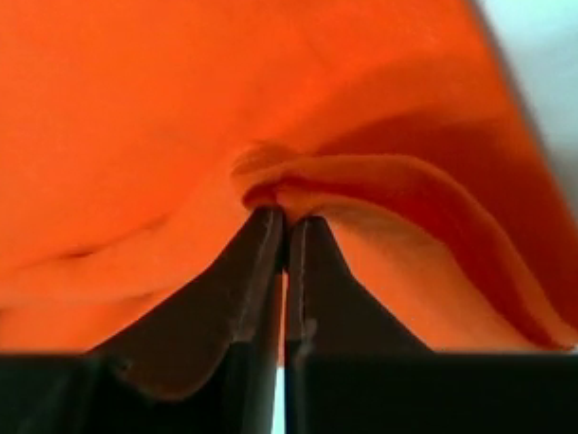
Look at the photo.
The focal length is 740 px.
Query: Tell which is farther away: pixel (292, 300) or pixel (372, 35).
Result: Pixel (372, 35)
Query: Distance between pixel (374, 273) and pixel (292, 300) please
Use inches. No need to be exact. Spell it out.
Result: Four inches
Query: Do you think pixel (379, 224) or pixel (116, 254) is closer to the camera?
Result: Pixel (379, 224)
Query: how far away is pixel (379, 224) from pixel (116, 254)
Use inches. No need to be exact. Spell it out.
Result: Seven inches
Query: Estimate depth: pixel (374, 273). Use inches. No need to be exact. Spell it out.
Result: Seven inches
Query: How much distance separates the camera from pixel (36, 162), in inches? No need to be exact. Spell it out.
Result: Fourteen inches
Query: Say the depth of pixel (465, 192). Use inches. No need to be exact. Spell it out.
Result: Seven inches
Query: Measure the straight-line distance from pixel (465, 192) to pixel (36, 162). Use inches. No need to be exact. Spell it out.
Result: Nine inches
